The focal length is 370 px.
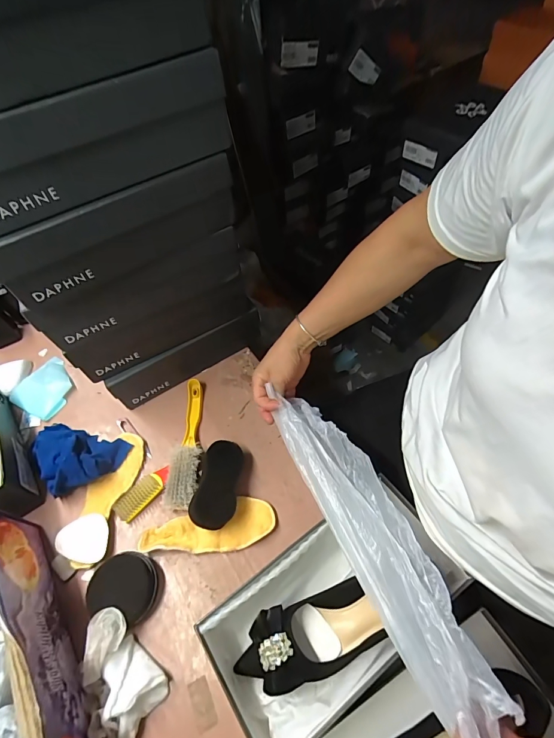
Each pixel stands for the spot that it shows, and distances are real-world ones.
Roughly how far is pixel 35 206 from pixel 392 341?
4.563 ft

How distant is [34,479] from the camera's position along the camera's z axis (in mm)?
596

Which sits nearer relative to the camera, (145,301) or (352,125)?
(145,301)

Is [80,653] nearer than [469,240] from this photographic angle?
No

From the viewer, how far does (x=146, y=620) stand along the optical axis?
0.500 m

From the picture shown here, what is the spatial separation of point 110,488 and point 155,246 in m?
0.394

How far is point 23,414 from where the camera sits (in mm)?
692

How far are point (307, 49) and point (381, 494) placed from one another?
109.2 cm

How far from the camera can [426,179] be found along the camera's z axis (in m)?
1.016

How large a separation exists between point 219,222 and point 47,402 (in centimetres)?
49.2

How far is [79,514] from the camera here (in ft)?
1.931

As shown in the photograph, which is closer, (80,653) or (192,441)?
(80,653)

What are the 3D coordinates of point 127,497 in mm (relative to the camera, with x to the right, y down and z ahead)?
(-239, 206, 583)

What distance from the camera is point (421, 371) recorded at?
18.23 inches

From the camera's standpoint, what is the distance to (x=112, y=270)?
467 millimetres

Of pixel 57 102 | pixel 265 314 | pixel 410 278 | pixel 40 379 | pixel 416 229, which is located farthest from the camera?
pixel 265 314

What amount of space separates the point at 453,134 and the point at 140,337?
0.923 meters

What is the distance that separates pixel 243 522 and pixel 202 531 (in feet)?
0.203

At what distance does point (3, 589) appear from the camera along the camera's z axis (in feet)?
1.381

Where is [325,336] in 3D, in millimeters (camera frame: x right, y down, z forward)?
(69, -47, 523)

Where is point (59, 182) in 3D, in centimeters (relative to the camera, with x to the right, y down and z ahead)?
(-22.5, -19.3, 37.8)

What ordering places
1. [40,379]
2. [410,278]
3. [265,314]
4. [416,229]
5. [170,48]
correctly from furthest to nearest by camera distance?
1. [265,314]
2. [40,379]
3. [170,48]
4. [410,278]
5. [416,229]

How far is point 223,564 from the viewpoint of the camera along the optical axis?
21.12 inches
